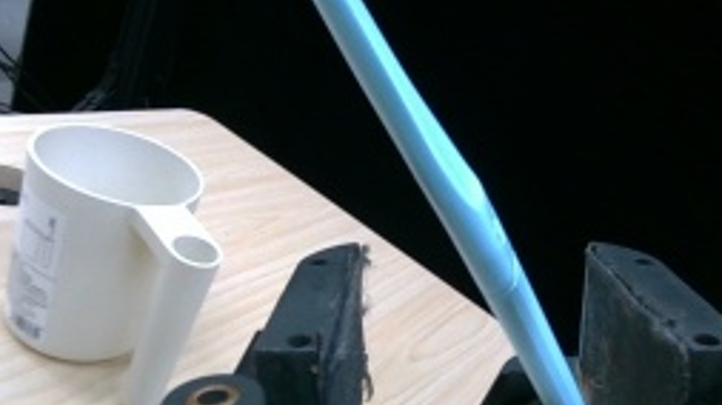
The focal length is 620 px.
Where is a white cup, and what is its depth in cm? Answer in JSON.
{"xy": [115, 252], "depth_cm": 26.6}
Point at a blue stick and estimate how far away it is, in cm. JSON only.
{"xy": [557, 397], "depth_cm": 13.9}
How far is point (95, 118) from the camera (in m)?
0.508
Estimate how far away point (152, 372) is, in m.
0.277
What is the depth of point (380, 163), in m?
1.063
